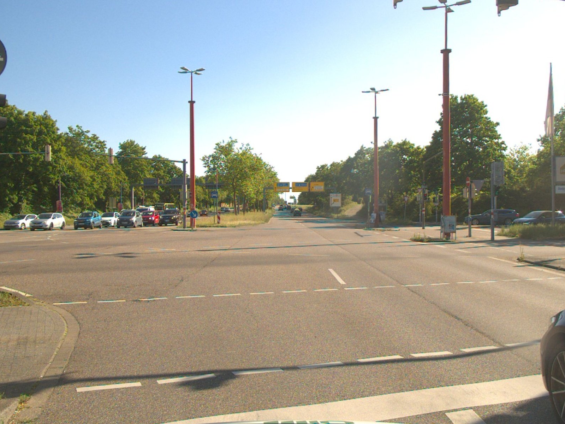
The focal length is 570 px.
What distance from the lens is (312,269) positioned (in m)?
15.2

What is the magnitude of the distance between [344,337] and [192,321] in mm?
2290

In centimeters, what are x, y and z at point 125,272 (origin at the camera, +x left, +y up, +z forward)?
(387, -143, 1403)

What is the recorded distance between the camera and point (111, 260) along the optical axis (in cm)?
1739

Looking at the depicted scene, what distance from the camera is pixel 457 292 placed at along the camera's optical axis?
11290mm

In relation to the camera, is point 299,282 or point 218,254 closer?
point 299,282

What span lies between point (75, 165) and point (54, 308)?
71.2 metres

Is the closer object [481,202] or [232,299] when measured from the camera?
[232,299]

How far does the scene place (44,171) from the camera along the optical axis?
64158 mm

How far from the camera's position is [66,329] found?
25.0 feet

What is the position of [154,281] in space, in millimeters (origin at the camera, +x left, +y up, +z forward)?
(2790, -1454, 12452)

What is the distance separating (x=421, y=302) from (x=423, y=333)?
2741 millimetres

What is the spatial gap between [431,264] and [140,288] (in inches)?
354

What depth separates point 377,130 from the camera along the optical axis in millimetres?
55113

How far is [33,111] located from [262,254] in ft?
181

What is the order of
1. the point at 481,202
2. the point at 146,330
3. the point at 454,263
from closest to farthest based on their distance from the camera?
the point at 146,330 < the point at 454,263 < the point at 481,202

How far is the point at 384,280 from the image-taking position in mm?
12889

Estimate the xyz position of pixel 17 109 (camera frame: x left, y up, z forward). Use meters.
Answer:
(31.10, 11.51, 66.66)

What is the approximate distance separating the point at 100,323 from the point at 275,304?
2.93m

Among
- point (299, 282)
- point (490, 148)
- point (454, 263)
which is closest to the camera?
point (299, 282)

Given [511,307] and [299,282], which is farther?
[299,282]

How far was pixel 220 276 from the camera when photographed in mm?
13291

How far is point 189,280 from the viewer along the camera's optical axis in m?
12.7
